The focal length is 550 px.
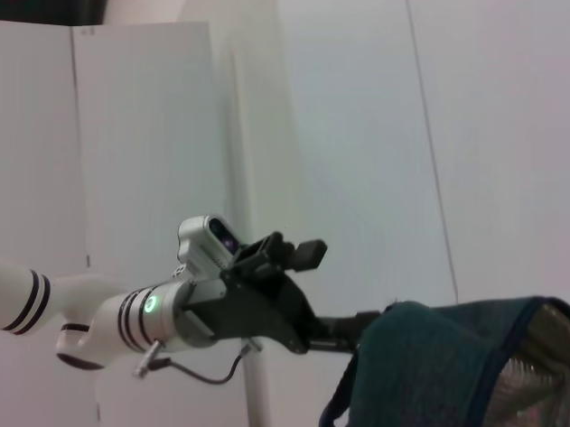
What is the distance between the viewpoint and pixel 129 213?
1.392m

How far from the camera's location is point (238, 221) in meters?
1.380

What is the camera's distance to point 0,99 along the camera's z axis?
137.2 cm

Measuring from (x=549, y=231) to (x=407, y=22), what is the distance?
35.2cm

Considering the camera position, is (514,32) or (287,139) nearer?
(514,32)

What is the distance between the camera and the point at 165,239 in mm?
1393

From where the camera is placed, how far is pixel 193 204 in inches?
55.30

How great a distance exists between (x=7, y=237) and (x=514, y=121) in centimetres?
119.2

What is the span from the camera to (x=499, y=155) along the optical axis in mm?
628

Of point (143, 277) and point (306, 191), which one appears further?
point (143, 277)

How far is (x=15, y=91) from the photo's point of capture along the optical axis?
1382mm

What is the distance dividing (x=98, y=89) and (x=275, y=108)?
0.540m

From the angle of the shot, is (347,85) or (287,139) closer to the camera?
(347,85)

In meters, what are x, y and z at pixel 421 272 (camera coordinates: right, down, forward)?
(0.189, 0.081, 0.756)

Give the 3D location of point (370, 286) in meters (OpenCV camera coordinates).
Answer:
(0.136, 0.116, 0.868)

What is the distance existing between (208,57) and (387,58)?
75.0cm

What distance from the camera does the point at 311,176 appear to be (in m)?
1.021

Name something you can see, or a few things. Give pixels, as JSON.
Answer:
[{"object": "bag", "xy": [446, 367]}]
